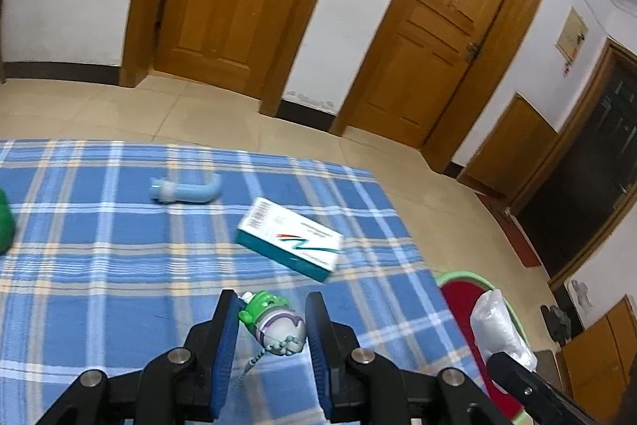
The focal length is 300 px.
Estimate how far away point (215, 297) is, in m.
0.220
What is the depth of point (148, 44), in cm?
148.7
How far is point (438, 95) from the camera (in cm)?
182.4
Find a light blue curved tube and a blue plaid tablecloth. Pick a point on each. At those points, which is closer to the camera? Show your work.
Light blue curved tube: at (187, 191), depth: about 26.7 cm
Blue plaid tablecloth: at (84, 271), depth: about 19.5 cm
Depths: 19.5 < 26.7
Answer: blue plaid tablecloth
